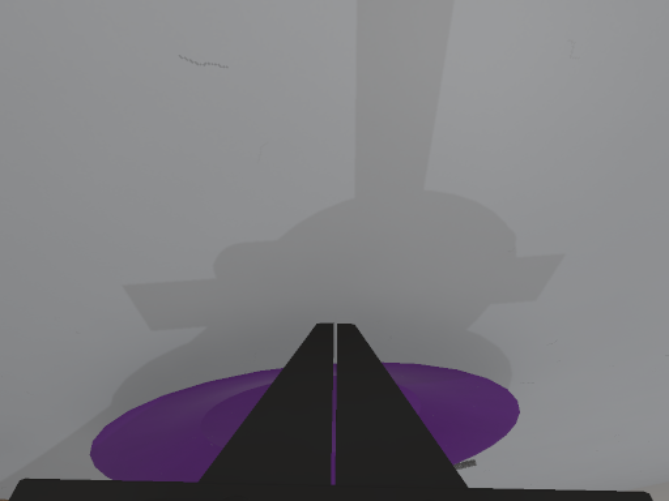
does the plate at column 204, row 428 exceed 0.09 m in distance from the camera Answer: yes
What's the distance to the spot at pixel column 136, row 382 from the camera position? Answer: around 0.160 m
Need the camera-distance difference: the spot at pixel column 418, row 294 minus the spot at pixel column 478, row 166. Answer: around 0.038 m
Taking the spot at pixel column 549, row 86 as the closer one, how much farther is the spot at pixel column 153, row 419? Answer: around 0.072 m
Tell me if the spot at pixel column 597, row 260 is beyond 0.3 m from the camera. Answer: no
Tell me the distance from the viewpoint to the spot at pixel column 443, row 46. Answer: around 0.074 m
